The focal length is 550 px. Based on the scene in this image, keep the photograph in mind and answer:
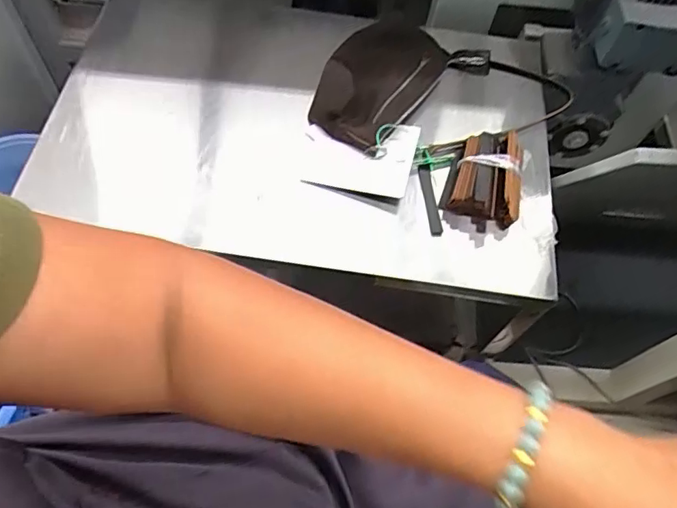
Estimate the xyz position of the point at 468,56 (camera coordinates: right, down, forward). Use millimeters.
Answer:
(201, -305, 847)

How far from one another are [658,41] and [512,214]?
0.309 m

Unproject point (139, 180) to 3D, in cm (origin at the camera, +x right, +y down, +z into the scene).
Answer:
(-30.8, -11.3, 83.9)

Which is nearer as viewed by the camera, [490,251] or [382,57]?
[490,251]

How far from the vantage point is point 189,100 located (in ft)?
2.528

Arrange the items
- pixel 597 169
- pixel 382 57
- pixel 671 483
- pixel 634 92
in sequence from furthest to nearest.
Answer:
pixel 634 92 > pixel 382 57 > pixel 597 169 > pixel 671 483

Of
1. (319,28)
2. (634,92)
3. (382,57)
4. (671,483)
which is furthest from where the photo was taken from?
(634,92)

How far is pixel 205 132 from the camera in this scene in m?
0.787

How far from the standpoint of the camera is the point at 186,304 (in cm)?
25.4

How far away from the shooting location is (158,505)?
0.348 metres

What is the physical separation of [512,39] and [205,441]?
2.824 feet

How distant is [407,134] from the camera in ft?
2.469

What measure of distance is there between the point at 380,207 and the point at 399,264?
79 millimetres

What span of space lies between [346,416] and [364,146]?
532 millimetres

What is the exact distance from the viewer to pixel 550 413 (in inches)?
9.00

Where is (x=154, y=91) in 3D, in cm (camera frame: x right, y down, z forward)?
(-25.6, -22.6, 75.6)

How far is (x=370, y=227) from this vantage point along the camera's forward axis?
0.719 meters

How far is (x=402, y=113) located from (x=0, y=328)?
0.636 m

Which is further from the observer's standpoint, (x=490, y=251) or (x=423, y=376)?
(x=490, y=251)

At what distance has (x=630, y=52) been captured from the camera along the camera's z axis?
74.4cm

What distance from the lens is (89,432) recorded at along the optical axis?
38.9 centimetres

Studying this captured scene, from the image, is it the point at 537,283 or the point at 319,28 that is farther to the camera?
the point at 319,28

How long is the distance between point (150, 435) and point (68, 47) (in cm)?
98.9
